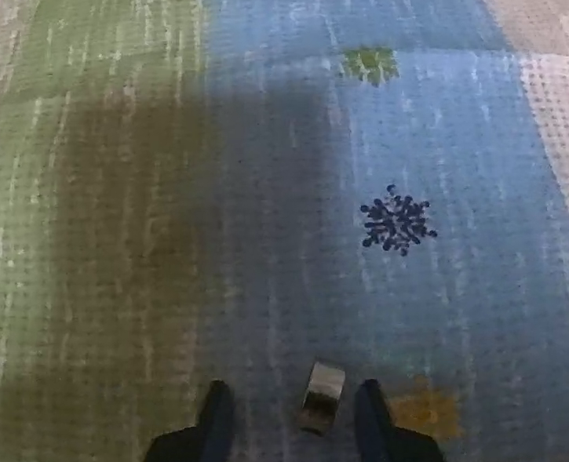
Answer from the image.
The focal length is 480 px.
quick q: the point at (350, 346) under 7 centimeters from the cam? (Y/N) N.
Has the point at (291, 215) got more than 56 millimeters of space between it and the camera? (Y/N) Y.
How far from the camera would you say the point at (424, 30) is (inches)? Roughly 6.7 inches.
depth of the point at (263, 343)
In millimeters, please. The depth is 125 millimeters.
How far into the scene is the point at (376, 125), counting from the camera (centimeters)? 15.2 centimeters or so.
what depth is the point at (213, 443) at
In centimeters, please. Approximately 9.1 centimeters.
